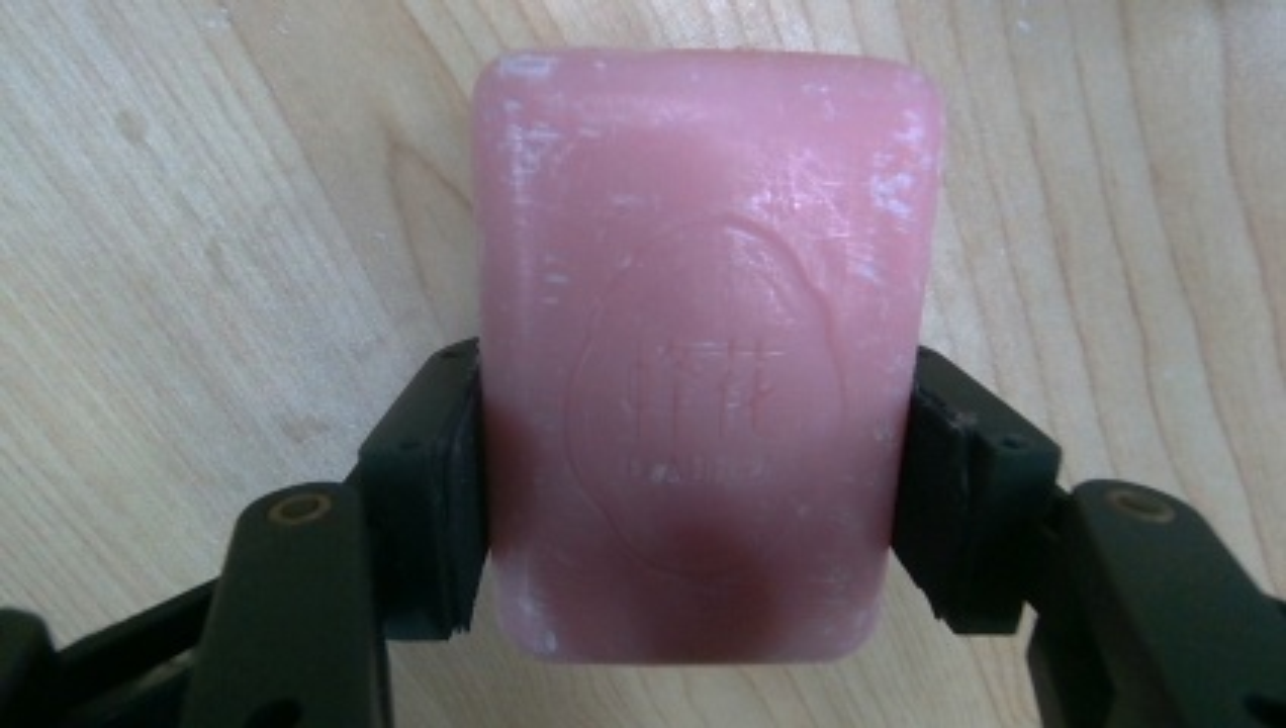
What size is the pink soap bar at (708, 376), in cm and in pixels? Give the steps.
Physical span ≈ 6.5 cm
Edge pixels: (708, 53), (708, 659)
Span in the image = 659 − 53 = 606 px
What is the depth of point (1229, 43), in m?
0.092
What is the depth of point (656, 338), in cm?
6.6
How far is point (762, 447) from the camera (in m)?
0.069
